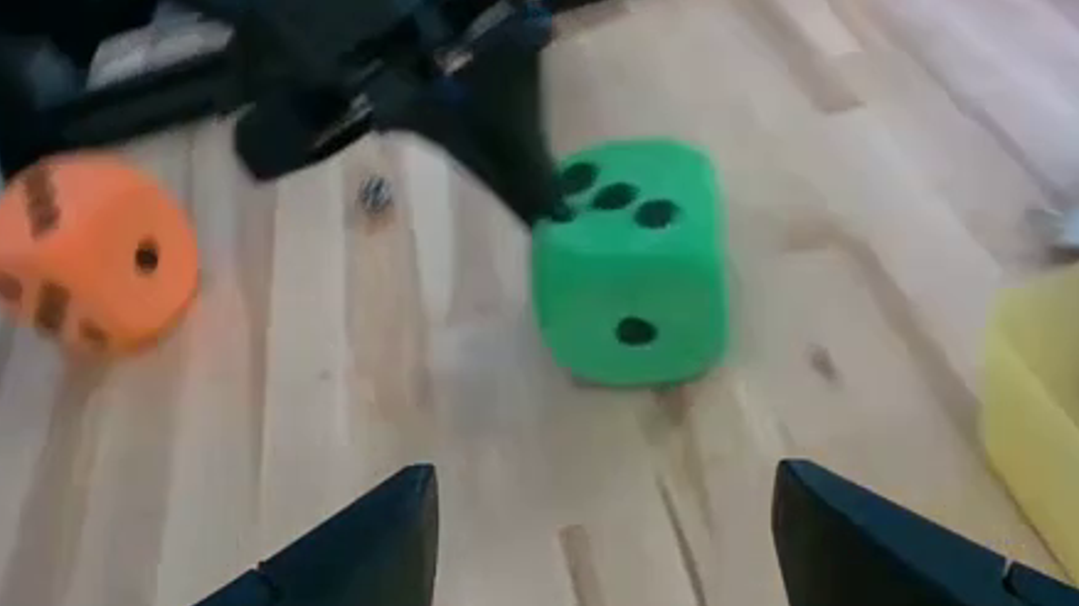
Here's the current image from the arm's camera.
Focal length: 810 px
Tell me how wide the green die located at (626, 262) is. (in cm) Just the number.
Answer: 7.5
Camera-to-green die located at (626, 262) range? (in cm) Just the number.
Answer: 30.2
